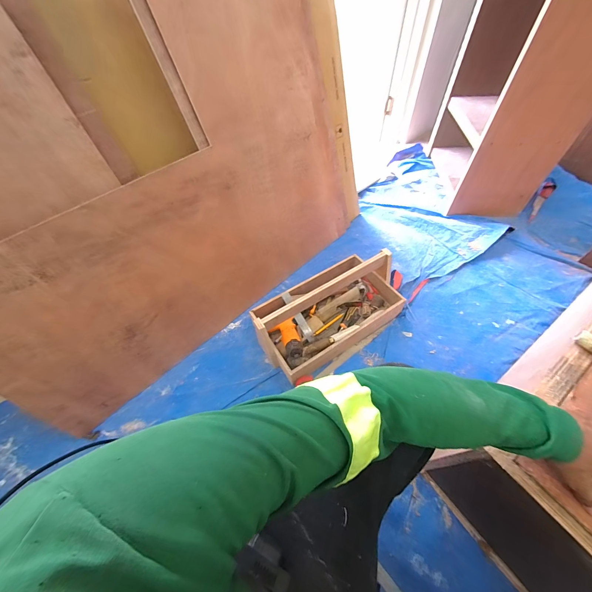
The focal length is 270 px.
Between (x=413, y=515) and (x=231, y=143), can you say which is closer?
(x=413, y=515)

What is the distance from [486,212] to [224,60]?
1.196m

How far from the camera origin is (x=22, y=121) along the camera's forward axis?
0.531m

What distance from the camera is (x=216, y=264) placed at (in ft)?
2.884

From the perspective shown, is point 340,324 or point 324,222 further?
point 324,222

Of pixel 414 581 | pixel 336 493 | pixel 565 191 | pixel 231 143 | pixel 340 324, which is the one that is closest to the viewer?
pixel 336 493

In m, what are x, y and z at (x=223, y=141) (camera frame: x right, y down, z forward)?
(-0.201, -0.426, 0.747)

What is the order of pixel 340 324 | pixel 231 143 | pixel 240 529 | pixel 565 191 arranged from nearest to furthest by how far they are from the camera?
pixel 240 529, pixel 231 143, pixel 340 324, pixel 565 191

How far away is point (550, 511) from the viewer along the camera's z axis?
0.388m

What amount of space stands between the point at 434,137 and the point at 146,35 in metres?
1.313

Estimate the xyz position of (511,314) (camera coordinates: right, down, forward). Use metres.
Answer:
(0.758, 0.065, 0.951)

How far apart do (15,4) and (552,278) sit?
5.360ft

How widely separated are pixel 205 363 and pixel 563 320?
1190 mm

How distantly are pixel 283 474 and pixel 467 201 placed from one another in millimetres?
1368

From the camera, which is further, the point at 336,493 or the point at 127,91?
the point at 127,91

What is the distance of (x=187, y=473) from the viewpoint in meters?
0.160

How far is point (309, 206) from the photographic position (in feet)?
3.439

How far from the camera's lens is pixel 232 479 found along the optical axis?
6.85 inches

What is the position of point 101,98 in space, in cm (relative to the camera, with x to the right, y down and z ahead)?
(-43.3, -44.1, 60.3)

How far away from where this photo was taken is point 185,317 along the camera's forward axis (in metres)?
0.881

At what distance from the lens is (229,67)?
0.702 meters

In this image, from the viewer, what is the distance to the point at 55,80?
0.539m

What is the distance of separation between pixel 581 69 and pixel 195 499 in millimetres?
1357
